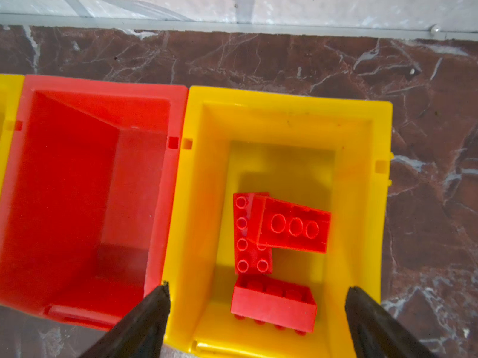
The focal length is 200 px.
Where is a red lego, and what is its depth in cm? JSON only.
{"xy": [269, 300], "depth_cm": 15.1}
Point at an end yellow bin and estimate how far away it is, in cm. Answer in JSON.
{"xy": [303, 148], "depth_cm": 18.9}
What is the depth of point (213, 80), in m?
0.21
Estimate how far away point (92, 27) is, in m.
0.23
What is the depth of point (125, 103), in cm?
14.2
